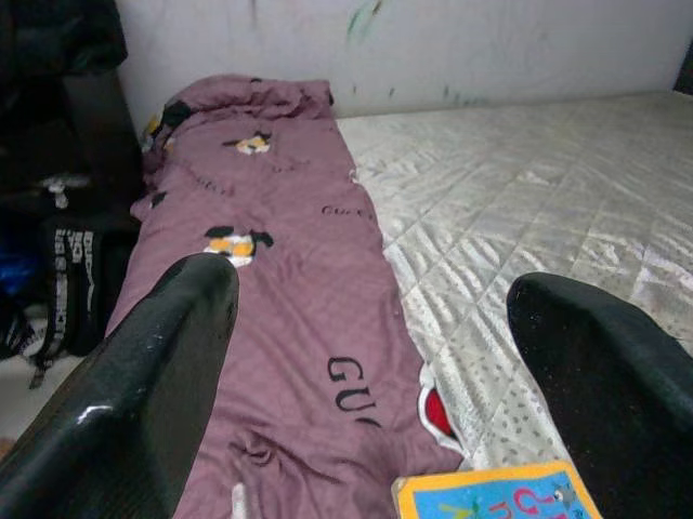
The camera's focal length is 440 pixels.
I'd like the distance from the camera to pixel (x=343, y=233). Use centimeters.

76.3 cm

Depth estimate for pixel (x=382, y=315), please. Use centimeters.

58.3 cm

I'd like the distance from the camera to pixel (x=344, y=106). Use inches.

54.5 in

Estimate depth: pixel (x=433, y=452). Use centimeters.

42.2 cm

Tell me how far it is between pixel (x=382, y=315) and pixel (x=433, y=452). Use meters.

0.199 m

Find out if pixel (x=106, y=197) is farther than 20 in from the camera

yes

